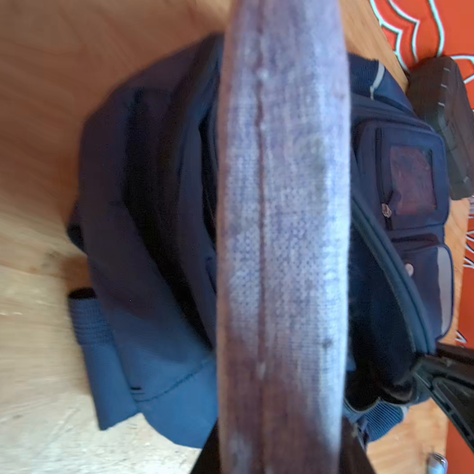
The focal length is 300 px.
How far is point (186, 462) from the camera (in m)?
0.239
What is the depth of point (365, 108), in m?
0.335
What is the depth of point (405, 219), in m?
0.370
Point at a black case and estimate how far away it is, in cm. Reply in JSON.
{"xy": [436, 88], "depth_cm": 48.1}
